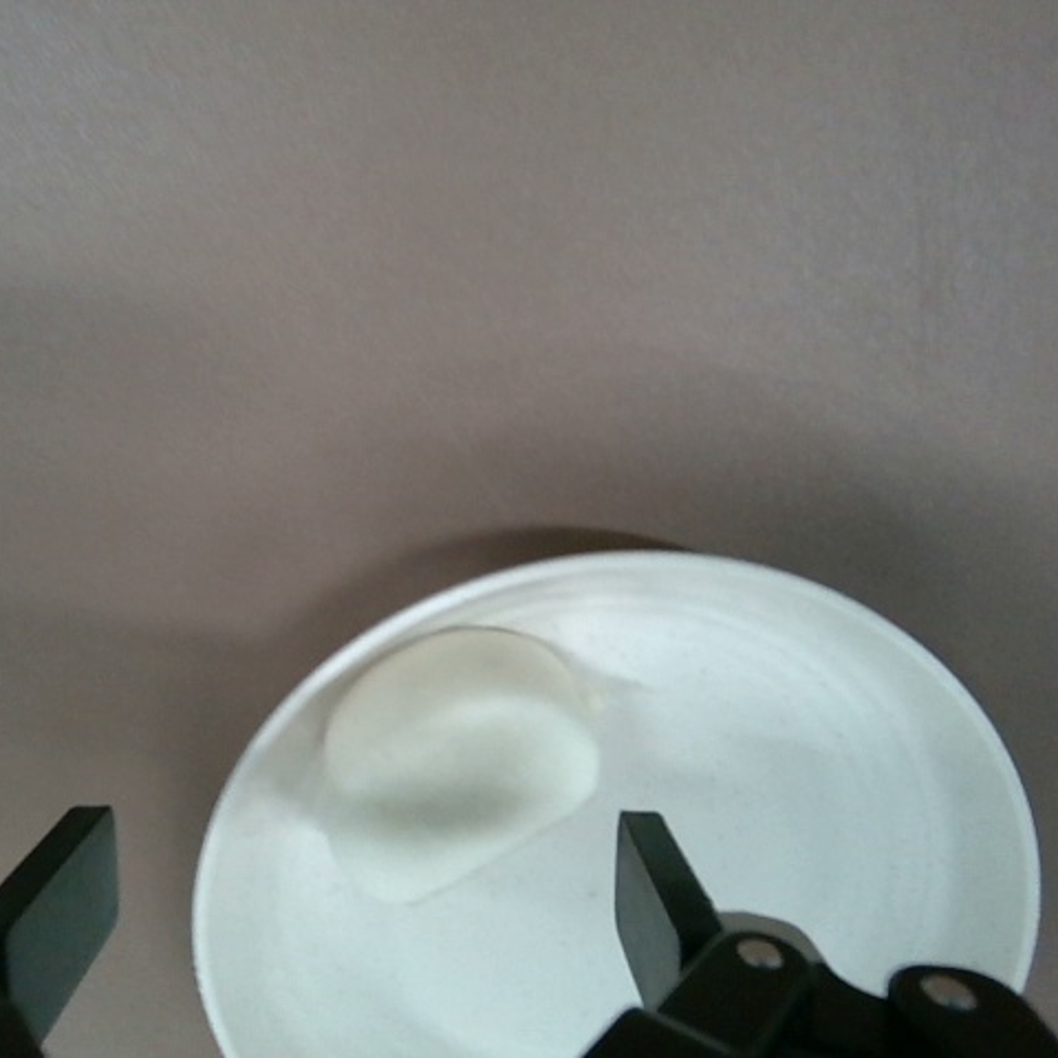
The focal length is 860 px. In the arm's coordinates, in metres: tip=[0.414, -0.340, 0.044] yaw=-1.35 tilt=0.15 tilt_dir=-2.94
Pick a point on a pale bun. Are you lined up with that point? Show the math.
Pale bun: at (461, 761)
Going straight down, the gripper lands at: (375, 770)
Offset right in the picture ~ 0.021 m
Offset up in the picture ~ 0.002 m
Picture right, in the arm's axes = (cos(yaw), sin(yaw)) = (cos(-1.35), sin(-1.35)) = (0.219, -0.976)
Picture up, in the arm's axes = (-sin(yaw), cos(yaw)) = (0.976, 0.219)
Move = offset right * picture right + offset up * picture up = 0.021 * (0.219, -0.976) + 0.002 * (0.976, 0.219) = (0.007, -0.020) m
New position = tip + move = (0.414, -0.340) + (0.007, -0.020) = (0.421, -0.360) m
Length of the move = sqrt(0.007**2 + (-0.020)**2) = 0.021 m
Lined up (within 0.02 m)? 0.021 >= 0.02, so no
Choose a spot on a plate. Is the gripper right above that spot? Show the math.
Plate: at (810, 728)
Going straight down, the gripper lands at: (375, 770)
Offset right in the picture ~ 0.106 m
Offset up in the picture ~ 0.003 m
Picture right, in the arm's axes = (cos(yaw), sin(yaw)) = (cos(-1.35), sin(-1.35)) = (0.219, -0.976)
Picture up, in the arm's axes = (-sin(yaw), cos(yaw)) = (0.976, 0.219)
Move = offset right * picture right + offset up * picture up = 0.106 * (0.219, -0.976) + 0.003 * (0.976, 0.219) = (0.026, -0.103) m
New position = tip + move = (0.414, -0.340) + (0.026, -0.103) = (0.440, -0.443) m
Length of the move = sqrt(0.026**2 + (-0.103)**2) = 0.106 m
Lined up (within 0.02 m)? 0.106 >= 0.02, so no
